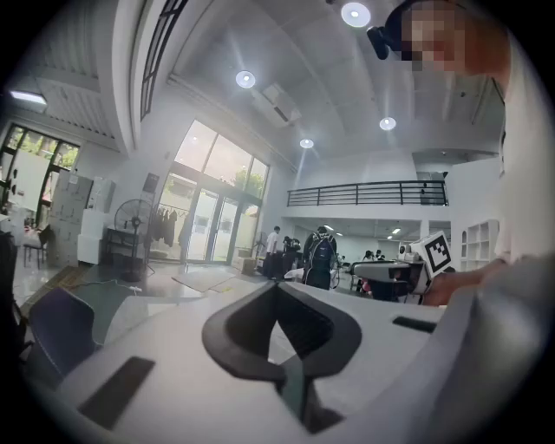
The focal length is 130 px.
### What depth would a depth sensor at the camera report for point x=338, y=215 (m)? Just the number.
4.52

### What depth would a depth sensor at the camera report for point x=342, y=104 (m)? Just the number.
2.94

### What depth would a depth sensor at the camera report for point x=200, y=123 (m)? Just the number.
3.38

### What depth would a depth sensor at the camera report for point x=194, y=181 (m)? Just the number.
3.52

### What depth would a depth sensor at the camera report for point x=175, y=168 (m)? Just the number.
3.01

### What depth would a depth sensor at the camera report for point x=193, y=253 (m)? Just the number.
3.62

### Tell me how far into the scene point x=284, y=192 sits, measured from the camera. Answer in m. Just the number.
6.15

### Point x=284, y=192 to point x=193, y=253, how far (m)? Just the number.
4.56

